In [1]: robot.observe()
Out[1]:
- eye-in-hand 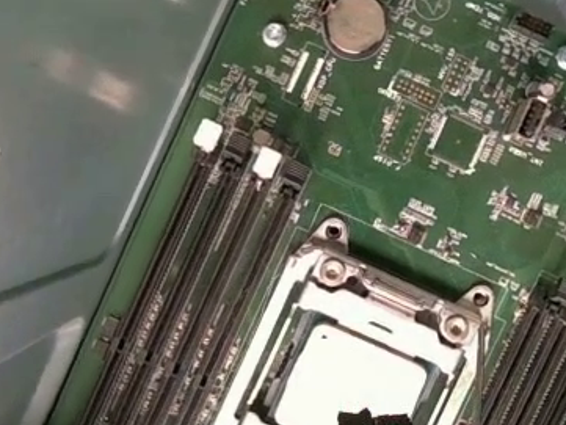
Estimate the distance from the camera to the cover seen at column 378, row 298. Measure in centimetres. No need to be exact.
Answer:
21 centimeters.
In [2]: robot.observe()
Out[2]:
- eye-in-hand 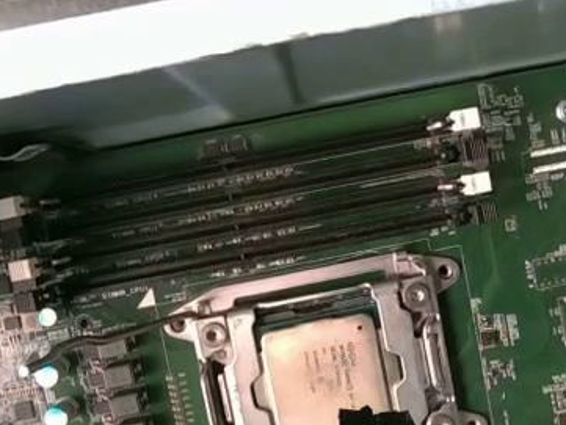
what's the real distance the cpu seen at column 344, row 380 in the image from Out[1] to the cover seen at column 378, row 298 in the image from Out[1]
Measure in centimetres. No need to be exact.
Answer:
3 centimeters.
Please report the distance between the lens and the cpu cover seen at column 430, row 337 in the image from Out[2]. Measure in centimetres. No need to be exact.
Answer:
21 centimeters.
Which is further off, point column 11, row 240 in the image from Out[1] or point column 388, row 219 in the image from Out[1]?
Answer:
Point column 388, row 219 in the image from Out[1].
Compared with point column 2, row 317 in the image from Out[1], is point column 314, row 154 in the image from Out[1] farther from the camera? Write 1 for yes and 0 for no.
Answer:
1
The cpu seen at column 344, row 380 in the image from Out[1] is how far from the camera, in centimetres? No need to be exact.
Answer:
21 centimeters.
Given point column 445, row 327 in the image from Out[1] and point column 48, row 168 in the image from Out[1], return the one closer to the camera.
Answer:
Point column 48, row 168 in the image from Out[1].
